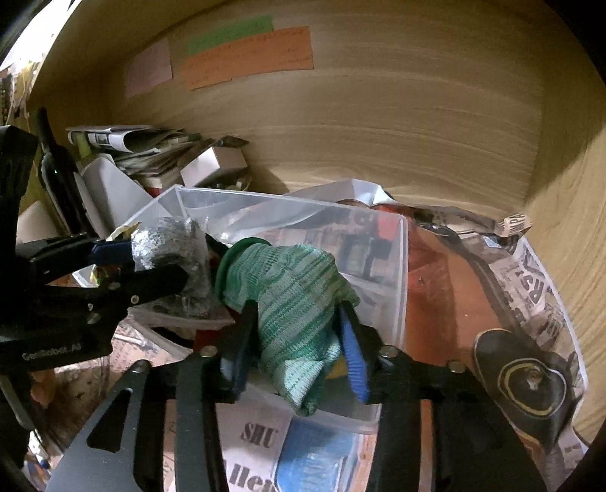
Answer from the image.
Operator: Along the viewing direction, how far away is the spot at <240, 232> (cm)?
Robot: Close to 28.3 cm.
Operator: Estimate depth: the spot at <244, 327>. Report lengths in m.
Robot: The depth is 0.092 m.
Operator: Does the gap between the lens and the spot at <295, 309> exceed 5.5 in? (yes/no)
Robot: no
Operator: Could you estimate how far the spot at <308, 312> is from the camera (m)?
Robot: Maybe 0.101 m.
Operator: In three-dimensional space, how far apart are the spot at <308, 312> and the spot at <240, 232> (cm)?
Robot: Approximately 20.3 cm.
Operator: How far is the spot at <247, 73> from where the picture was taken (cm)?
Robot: The camera is 24.8 cm from the spot at <247, 73>.
